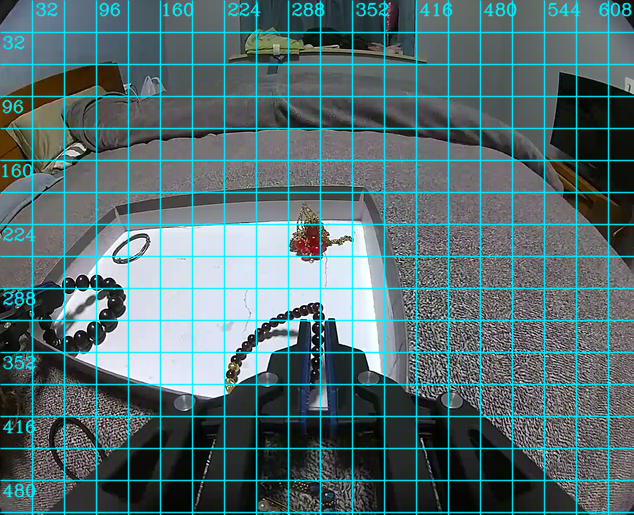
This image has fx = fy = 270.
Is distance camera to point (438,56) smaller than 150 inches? Yes.
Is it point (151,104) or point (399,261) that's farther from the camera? Point (151,104) is more distant.
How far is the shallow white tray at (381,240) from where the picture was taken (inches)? Its depth is about 7.2 inches.
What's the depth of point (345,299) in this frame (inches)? 6.9 inches or so.
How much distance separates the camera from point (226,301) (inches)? Depth: 7.0 inches.
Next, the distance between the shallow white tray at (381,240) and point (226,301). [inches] I get 4.6 inches.
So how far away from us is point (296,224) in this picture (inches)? About 9.7 inches.
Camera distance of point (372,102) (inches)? 22.5 inches, roughly.
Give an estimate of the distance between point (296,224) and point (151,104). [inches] It comes to 46.6 inches.
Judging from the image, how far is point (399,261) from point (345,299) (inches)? 2.4 inches
